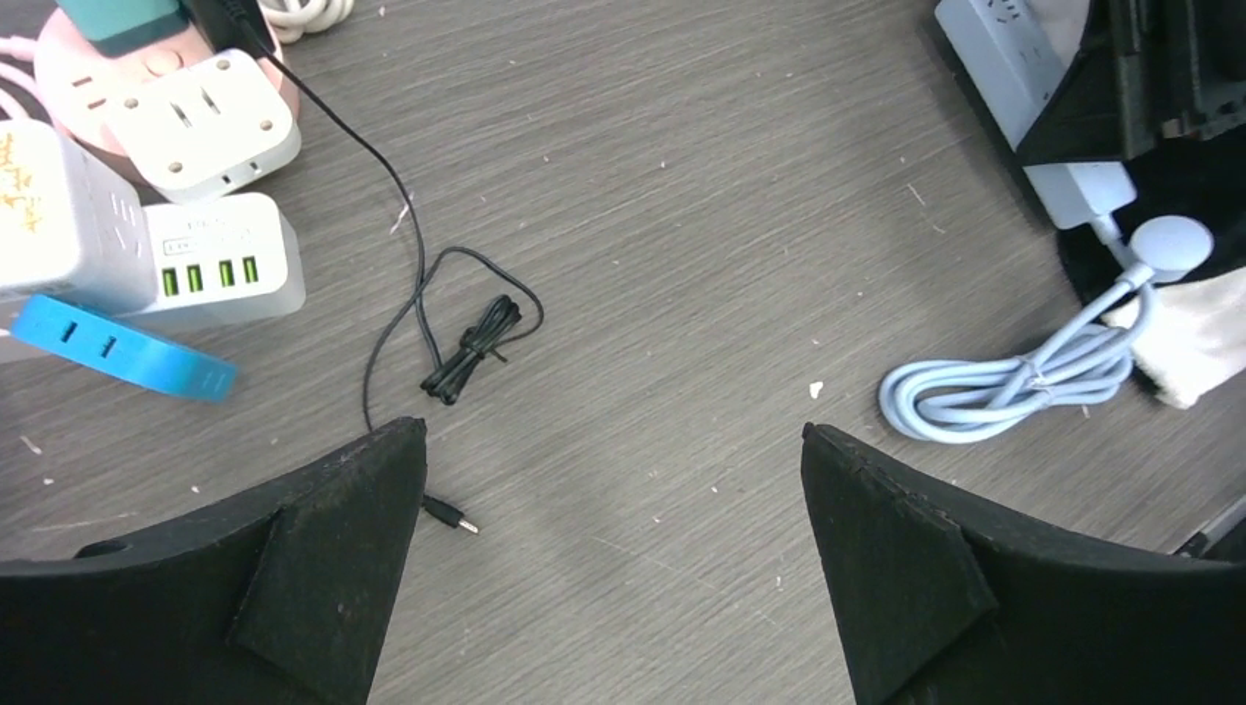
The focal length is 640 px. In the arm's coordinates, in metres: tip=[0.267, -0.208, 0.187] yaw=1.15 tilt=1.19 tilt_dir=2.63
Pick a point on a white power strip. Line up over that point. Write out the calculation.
White power strip: pixel (1018, 84)
Where the gripper would land: (537, 495)
Gap right in the image ≈ 0.279 m
Gap up in the image ≈ 0.250 m
Image right, in the arm's axes = (cos(yaw), sin(yaw)) = (cos(1.15), sin(1.15)) = (0.408, 0.913)
Image up, in the arm's axes = (-sin(yaw), cos(yaw)) = (-0.913, 0.408)
Move = gap right * image right + gap up * image up = 0.279 * (0.408, 0.913) + 0.250 * (-0.913, 0.408) = (-0.114, 0.357) m
New position = tip + move = (0.267, -0.208) + (-0.114, 0.357) = (0.153, 0.149) m
Length of the move = sqrt((-0.114)^2 + 0.357^2) = 0.375 m
Lined up before moving (within 0.02 m)? 0.375 >= 0.02, so no
